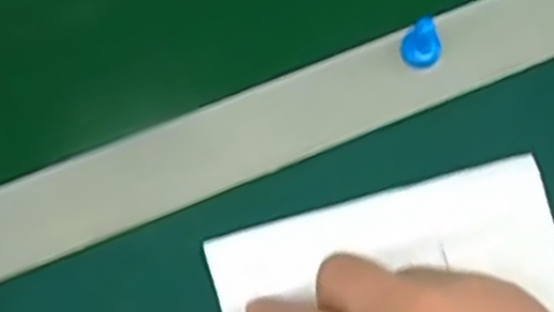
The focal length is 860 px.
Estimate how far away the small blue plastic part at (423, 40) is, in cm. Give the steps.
Endpoints: (422, 17), (422, 70)
Actual size ≈ 2.4 cm
Size in the image = 70 - 17 = 53 px
Distance from the camera = focal length × actual size / size in the image = 860 × 2.4 / 53 = 38.9 cm
